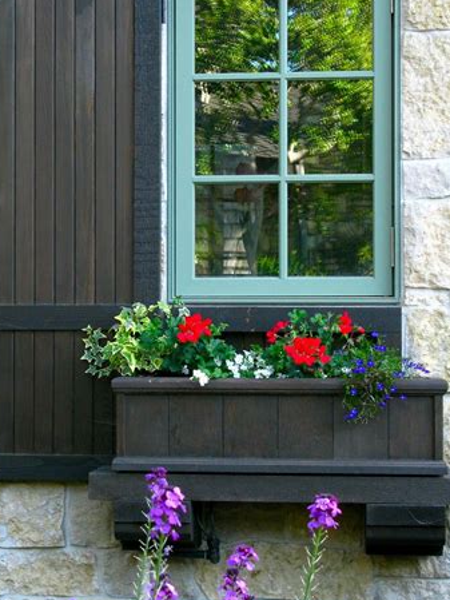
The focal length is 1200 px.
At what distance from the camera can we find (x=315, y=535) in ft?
9.15

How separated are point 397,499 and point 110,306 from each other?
1052 millimetres

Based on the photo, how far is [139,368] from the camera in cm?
357

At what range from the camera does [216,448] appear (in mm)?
3497

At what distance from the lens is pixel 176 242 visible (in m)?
3.81

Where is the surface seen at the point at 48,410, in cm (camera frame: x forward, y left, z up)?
(375, 55, -35)

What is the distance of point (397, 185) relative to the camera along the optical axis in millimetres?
3733

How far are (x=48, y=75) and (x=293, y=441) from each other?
4.55 ft

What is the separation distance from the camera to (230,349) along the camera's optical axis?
357 cm

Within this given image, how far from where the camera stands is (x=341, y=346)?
3691mm

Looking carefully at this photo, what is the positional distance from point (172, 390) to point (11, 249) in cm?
74

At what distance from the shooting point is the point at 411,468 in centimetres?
342

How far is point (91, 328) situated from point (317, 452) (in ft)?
2.66

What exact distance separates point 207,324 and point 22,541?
0.94 metres

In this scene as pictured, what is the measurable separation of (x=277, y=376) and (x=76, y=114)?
1.05m

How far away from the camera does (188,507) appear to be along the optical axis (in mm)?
3474

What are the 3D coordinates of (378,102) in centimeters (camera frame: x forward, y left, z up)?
(378, -48, 62)

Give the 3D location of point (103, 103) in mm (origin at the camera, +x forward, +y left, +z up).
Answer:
(3766, 384, 620)
